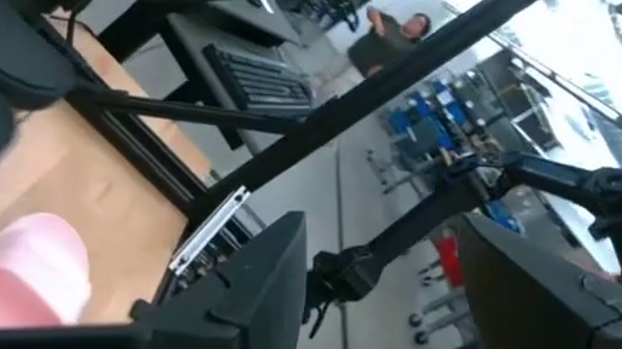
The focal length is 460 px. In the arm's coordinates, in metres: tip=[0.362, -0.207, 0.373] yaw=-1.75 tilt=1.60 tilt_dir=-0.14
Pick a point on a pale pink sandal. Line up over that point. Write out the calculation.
Pale pink sandal: at (19, 287)
Going straight down, the gripper lands: below the image
Offset right in the image ≈ -0.018 m
Offset up in the image ≈ 0.222 m
Image right, in the arm's axes = (cos(yaw), sin(yaw)) = (cos(-1.75), sin(-1.75)) = (-0.178, -0.984)
Image up, in the arm's axes = (-sin(yaw), cos(yaw)) = (0.984, -0.178)
Move = offset right × image right + offset up × image up = -0.018 × (-0.178, -0.984) + 0.222 × (0.984, -0.178) = (0.222, -0.022) m
New position = tip + move = (0.362, -0.207) + (0.222, -0.022) = (0.584, -0.229) m
Length of the move = √(0.222² + (-0.022)²) = 0.223 m
Lined up before moving (within 0.02 m)? 0.223 ≥ 0.02, so no
